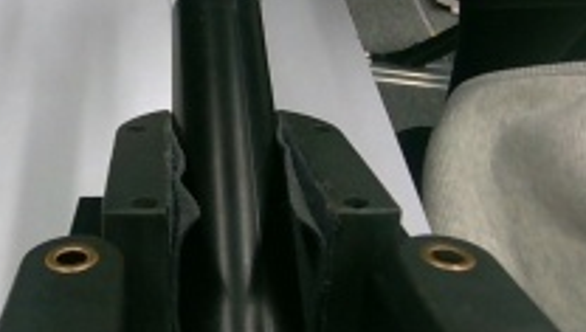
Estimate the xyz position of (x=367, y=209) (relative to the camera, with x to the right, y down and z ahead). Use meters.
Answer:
(0.009, 0.006, 0.079)

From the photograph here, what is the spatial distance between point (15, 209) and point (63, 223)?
0.02m

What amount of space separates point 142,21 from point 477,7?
0.21 metres

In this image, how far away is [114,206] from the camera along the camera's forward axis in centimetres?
7.5

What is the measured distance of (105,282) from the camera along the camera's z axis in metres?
0.07

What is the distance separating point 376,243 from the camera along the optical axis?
80 millimetres

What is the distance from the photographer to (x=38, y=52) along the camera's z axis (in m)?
0.26

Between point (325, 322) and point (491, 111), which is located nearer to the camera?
point (325, 322)

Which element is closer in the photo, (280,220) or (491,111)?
(280,220)

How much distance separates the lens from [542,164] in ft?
0.99

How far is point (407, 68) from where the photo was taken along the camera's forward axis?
1324mm

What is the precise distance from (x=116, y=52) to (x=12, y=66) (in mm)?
48

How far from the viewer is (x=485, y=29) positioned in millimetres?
435

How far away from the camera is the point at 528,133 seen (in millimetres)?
320

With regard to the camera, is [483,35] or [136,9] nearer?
[136,9]

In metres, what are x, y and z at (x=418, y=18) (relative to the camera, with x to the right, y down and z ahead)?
(0.280, -0.340, 1.498)

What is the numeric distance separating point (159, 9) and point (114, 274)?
26.1 cm

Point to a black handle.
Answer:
(223, 133)
